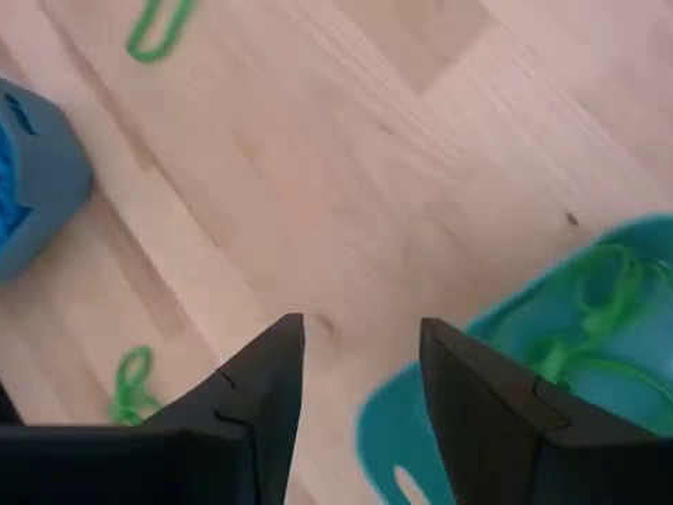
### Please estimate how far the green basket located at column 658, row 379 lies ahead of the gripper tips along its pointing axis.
6.5 cm

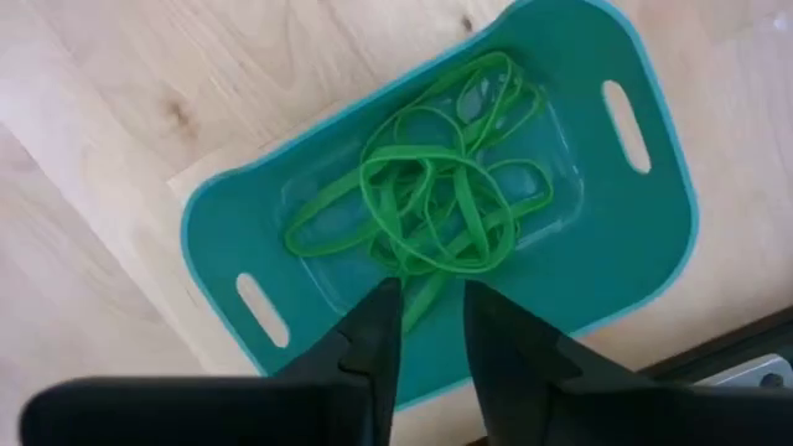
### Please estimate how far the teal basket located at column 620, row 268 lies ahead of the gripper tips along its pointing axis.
3.4 cm

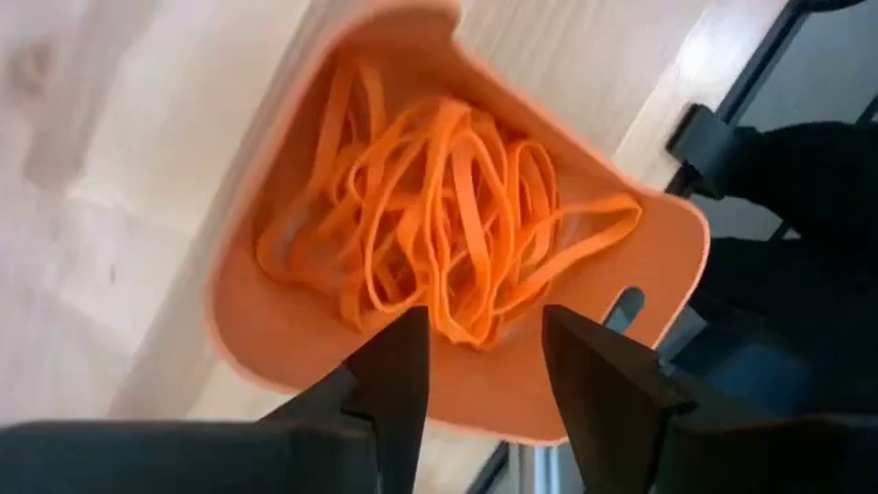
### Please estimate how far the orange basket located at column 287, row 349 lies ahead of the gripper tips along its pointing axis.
1.4 cm

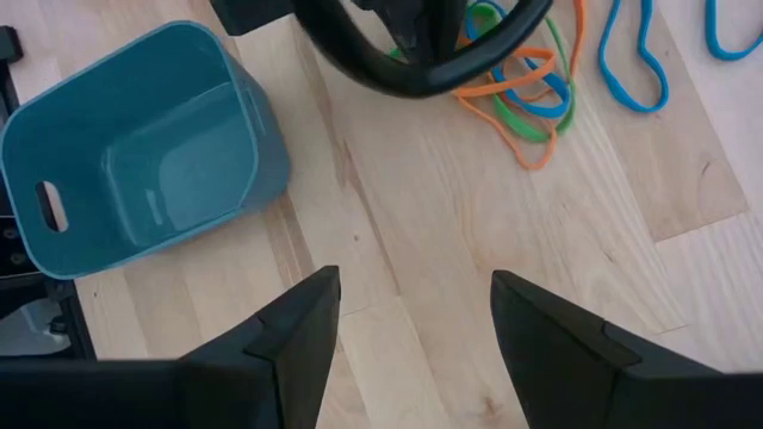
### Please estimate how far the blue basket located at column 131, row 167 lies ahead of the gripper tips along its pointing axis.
16.9 cm

